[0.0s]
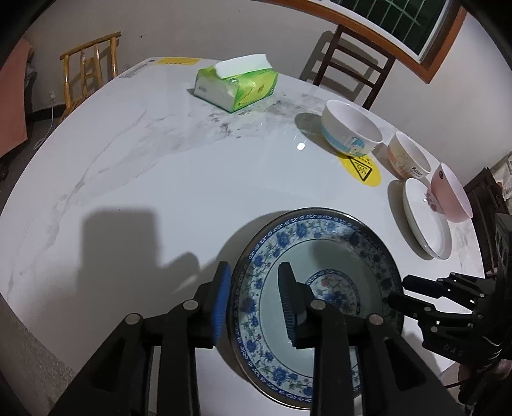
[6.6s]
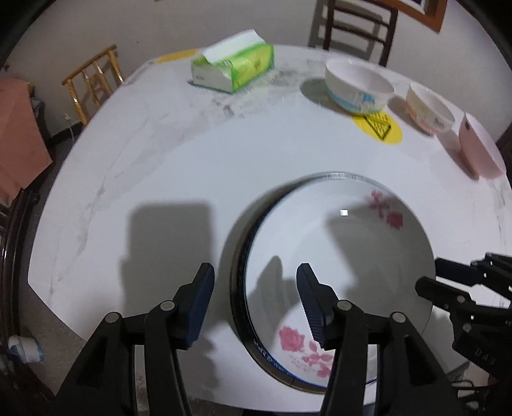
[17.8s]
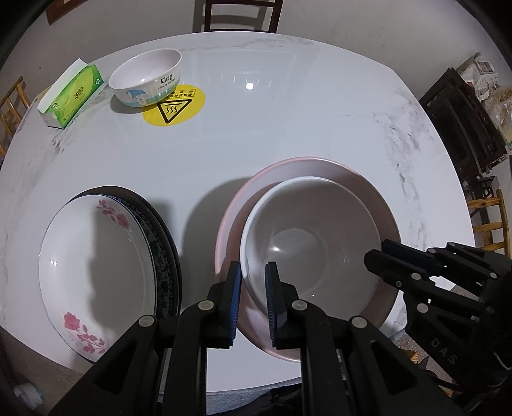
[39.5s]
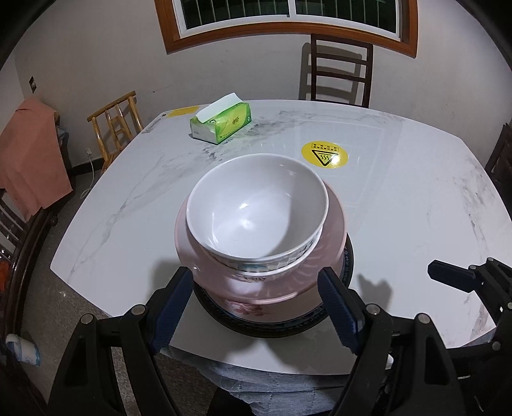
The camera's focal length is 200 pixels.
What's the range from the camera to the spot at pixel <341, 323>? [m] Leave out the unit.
0.075
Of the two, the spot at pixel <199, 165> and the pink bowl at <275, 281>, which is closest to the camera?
pink bowl at <275, 281>
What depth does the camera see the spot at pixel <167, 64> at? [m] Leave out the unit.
0.876
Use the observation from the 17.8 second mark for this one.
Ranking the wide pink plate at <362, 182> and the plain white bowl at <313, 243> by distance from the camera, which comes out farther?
plain white bowl
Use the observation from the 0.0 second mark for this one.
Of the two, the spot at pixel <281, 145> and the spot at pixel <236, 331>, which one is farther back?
spot at pixel <281, 145>
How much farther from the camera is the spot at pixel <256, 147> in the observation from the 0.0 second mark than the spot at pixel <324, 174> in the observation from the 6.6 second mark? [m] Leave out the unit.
0.054
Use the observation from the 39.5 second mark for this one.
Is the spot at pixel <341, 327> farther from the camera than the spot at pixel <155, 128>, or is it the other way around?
spot at pixel <155, 128>
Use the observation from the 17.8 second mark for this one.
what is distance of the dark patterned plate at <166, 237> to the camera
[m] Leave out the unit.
0.167
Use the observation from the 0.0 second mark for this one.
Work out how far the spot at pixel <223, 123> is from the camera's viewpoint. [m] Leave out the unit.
0.277
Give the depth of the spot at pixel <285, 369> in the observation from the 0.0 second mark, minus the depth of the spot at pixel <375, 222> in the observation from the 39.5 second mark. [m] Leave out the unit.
-0.137
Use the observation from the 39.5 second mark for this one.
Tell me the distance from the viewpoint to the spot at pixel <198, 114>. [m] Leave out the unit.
0.393
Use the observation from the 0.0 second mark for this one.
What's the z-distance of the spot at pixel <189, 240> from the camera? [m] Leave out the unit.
0.183
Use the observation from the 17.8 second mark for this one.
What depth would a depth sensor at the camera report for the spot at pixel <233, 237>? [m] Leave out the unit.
0.125
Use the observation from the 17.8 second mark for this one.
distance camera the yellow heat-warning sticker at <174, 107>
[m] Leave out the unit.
0.241
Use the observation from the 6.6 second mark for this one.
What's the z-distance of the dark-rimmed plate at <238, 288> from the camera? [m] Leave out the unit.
0.130
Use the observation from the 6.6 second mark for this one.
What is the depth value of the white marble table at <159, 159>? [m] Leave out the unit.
0.231
